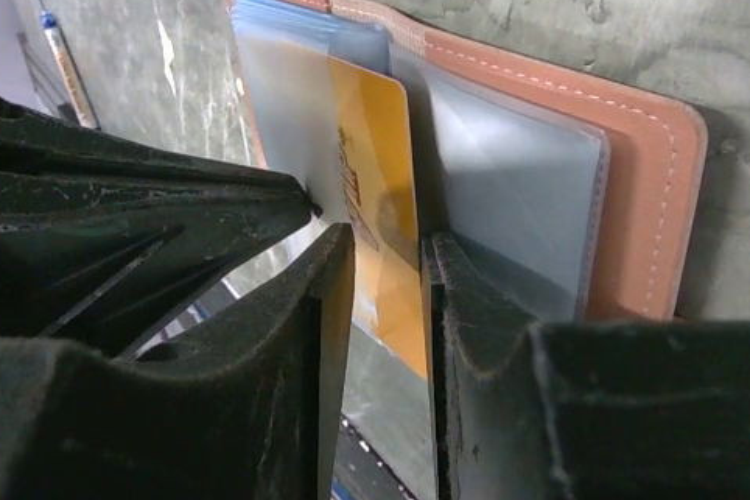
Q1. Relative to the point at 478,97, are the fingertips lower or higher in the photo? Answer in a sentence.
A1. The fingertips are lower in the photo.

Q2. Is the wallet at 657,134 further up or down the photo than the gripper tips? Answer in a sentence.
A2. In the photo, the wallet at 657,134 appears further up.

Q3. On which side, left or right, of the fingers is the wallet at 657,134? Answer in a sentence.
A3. In this image, the wallet at 657,134 sits on the gripper's right.

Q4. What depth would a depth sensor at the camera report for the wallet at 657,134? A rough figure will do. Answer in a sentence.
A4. The wallet at 657,134 has a depth from the camera of 94 mm.

